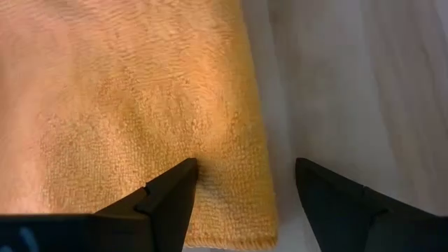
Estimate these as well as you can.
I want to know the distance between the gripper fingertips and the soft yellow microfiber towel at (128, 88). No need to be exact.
About 7cm
